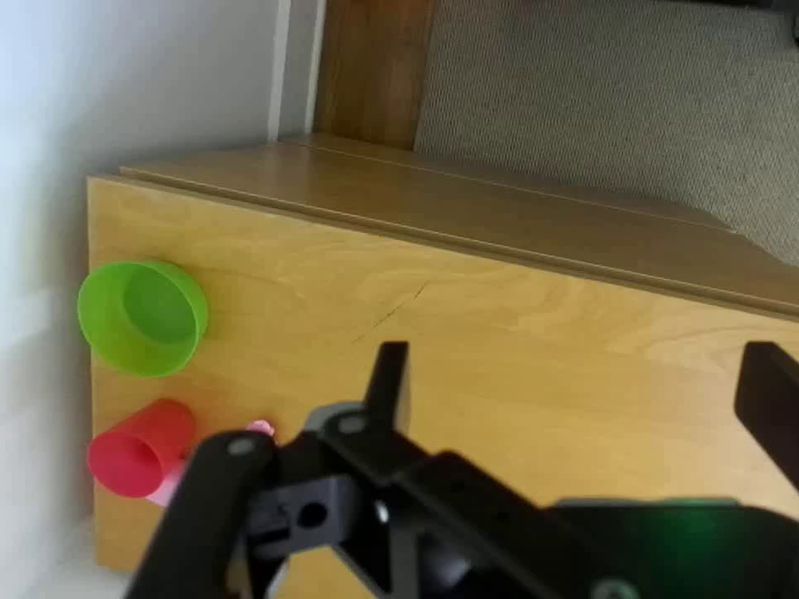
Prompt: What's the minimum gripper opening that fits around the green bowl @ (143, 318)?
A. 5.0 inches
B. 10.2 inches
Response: A. 5.0 inches

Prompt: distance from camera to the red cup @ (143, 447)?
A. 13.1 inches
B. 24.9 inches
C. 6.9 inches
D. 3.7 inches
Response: B. 24.9 inches

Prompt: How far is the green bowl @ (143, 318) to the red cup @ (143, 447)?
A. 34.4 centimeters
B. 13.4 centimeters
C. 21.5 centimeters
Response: B. 13.4 centimeters

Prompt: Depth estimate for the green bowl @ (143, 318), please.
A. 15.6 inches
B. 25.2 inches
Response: B. 25.2 inches

